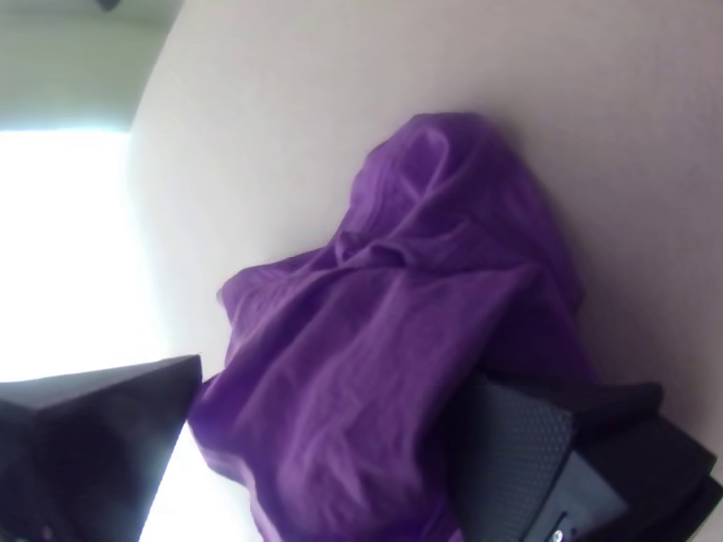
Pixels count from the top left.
range to the point at (591, 343): 12 centimetres.
viewer distance to the point at (156, 108): 34 centimetres.
additional distance the point at (494, 260) beyond the point at (152, 393): 4 centimetres.
range to the point at (37, 154): 49 centimetres.
range to the point at (411, 439): 8 centimetres.
the point at (497, 98) depth: 13 centimetres.
estimated 3D distance, the point at (591, 343) to the point at (37, 154): 95 centimetres.
straight-line distance the point at (497, 98) to the point at (411, 439): 14 centimetres.
